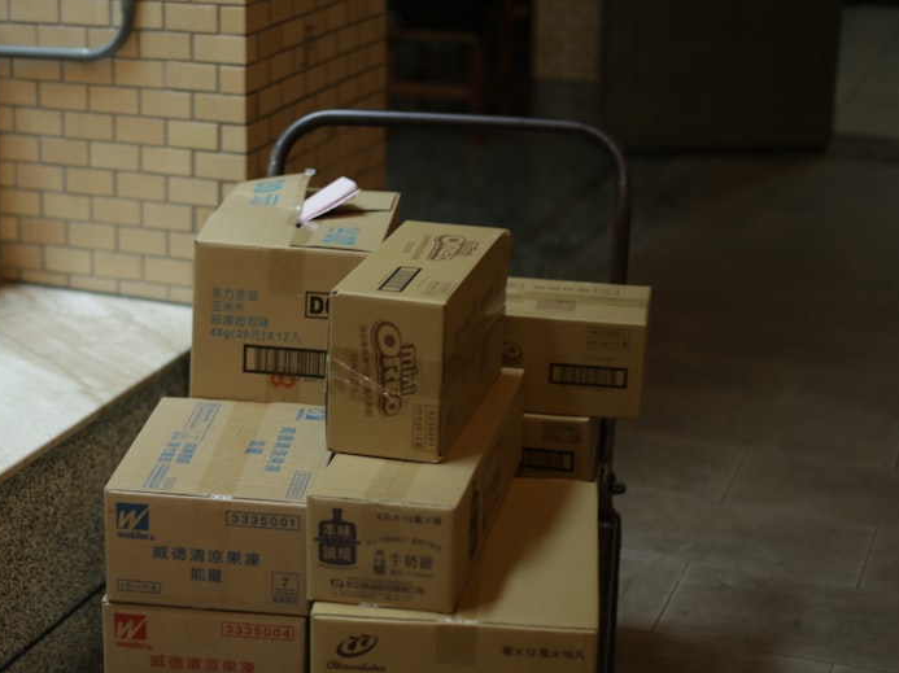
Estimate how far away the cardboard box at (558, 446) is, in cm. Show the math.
Edge pixels: (522, 446), (598, 446)
Physical span: about 13.1 cm
Span in the image = 598 - 522 = 76 px
Focal length: about 1520 px
Distance from the camera = focal length * physical span / span in the image = 1520 * 13.1 / 76 = 262.0 cm
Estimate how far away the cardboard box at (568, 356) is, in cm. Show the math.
Edge pixels: (504, 347), (647, 347)
Physical span: about 24.4 cm
Span in the image = 647 - 504 = 143 px
Distance from the camera = focal length * physical span / span in the image = 1520 * 24.4 / 143 = 259.4 cm
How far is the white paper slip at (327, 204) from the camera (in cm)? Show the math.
Edge pixels: (295, 223), (357, 185)
Physical span: about 12.8 cm
Span in the image = sqrt((357 - 295)^2 + (223 - 185)^2) = 73 px
Distance from the camera = focal length * physical span / span in the image = 1520 * 12.8 / 73 = 266.5 cm
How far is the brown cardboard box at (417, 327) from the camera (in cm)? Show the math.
Edge pixels: (417, 221), (417, 462)
Physical span: about 34.9 cm
Span in the image = 462 - 221 = 241 px
Distance from the camera = focal length * physical span / span in the image = 1520 * 34.9 / 241 = 220.1 cm
